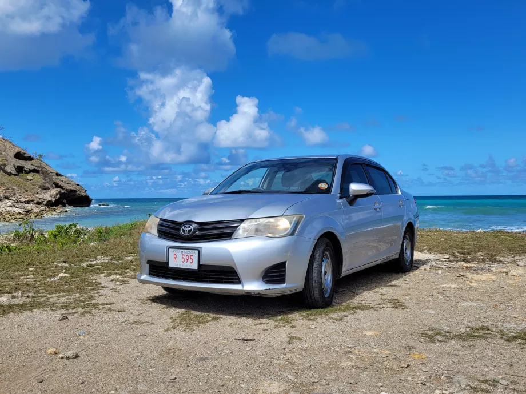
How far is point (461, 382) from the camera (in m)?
2.812
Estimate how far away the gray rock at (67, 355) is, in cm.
335.9
